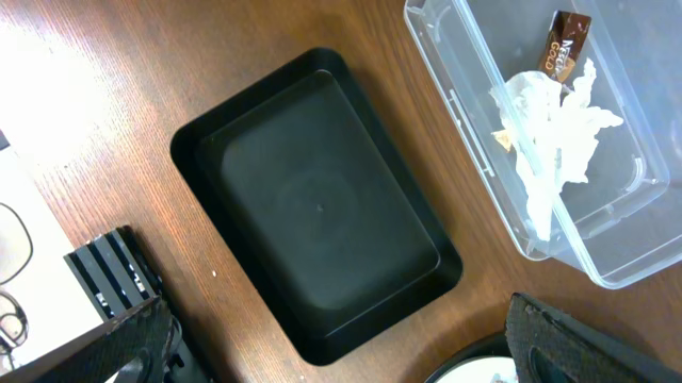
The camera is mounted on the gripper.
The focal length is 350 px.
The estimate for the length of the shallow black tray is 0.281 m.
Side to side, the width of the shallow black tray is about 0.196 m.
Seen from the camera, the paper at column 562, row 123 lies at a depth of 0.338 m.
